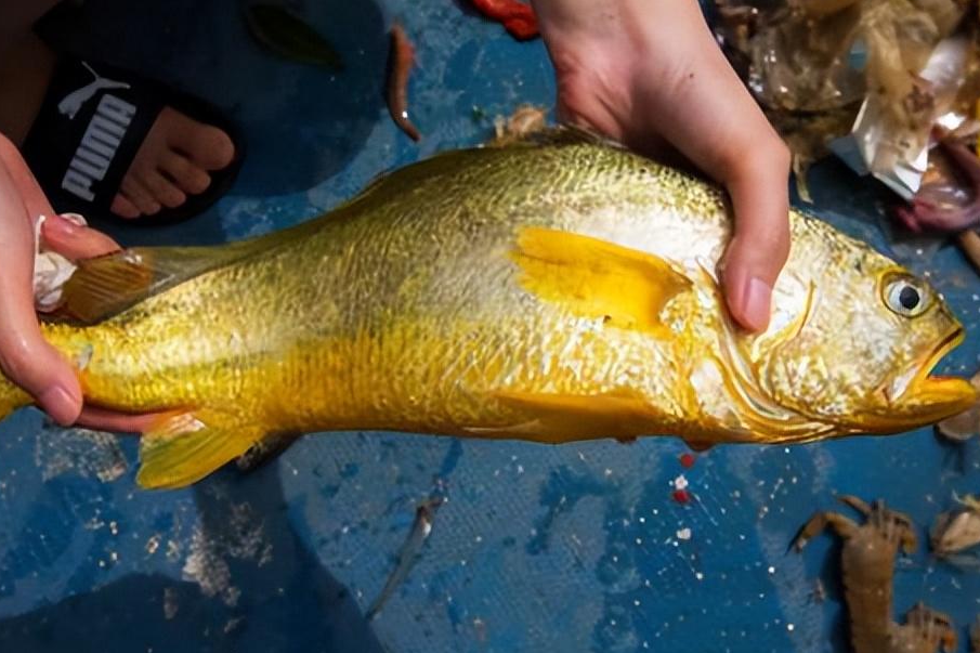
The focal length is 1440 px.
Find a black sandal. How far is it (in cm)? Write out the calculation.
Pixel: (107, 129)
Opposite edges: (36, 26), (198, 212)
Size in the image = sqrt((198 - 36)^2 + (212 - 26)^2) = 247 px
Real size: about 15.1 cm
Distance = focal length * real size / size in the image = 1440 * 15.1 / 247 = 88.0 cm
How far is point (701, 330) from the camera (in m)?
0.593
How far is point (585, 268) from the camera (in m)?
0.596
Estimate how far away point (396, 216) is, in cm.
62.0
